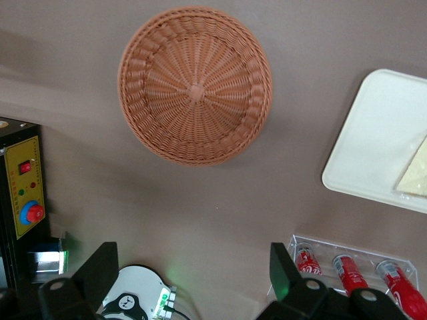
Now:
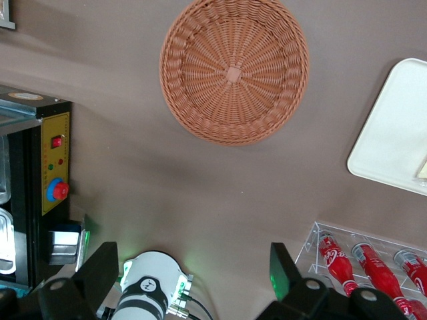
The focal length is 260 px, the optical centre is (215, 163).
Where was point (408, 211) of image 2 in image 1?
[388, 223]
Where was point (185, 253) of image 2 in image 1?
[166, 266]
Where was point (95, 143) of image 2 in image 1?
[68, 164]
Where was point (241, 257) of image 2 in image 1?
[222, 269]
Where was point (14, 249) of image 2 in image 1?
out of view
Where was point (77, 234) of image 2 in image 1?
[57, 253]
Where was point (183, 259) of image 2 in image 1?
[165, 272]
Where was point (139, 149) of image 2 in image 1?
[111, 169]
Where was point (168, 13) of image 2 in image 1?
[125, 32]
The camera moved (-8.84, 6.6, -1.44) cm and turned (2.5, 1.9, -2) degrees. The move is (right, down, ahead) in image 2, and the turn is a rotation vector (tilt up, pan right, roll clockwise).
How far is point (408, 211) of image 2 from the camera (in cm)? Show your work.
In image 1: (388, 223)
Lens distortion: small
Corrected for the turn = (388, 223) rotated by (-2.5, -1.9, 2) degrees = (375, 239)
Disparity in x = 375 - 408 = -33 px
Pixels from centre = 375 - 215 = 160 px
Depth = (focal length * move right - pixels from centre * move ahead) / disparity = (260 * (-8.84) - 160 * (-1.44)) / (-33) = (-2298.4 - (-230.4)) / (-33) = -2068 / (-33) = 62.7 cm
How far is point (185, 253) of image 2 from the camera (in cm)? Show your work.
In image 1: (166, 266)
Lens distortion: small
Corrected for the turn = (166, 266) rotated by (-2.5, -1.9, 2) degrees = (152, 278)
Disparity in x = 152 - 185 = -33 px
Pixels from centre = 152 - 215 = -63 px
Depth = (focal length * move right - pixels from centre * move ahead) / disparity = (260 * (-8.84) - (-63) * (-1.44)) / (-33) = (-2298.4 - 90.72) / (-33) = -2389.12 / (-33) = 72.4 cm
